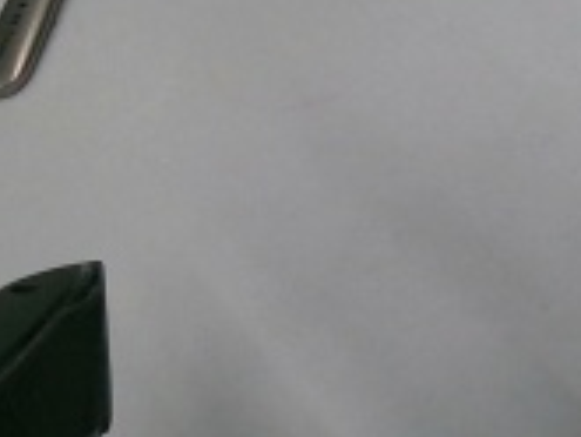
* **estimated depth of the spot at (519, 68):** 16.0 cm.
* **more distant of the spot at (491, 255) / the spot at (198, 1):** The spot at (198, 1).
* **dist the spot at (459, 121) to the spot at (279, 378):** 6.5 cm.
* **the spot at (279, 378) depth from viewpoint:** 12.7 cm.
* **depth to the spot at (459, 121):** 15.4 cm.
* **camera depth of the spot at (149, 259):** 14.5 cm.
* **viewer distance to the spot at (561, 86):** 15.6 cm.
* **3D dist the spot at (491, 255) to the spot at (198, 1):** 9.6 cm.
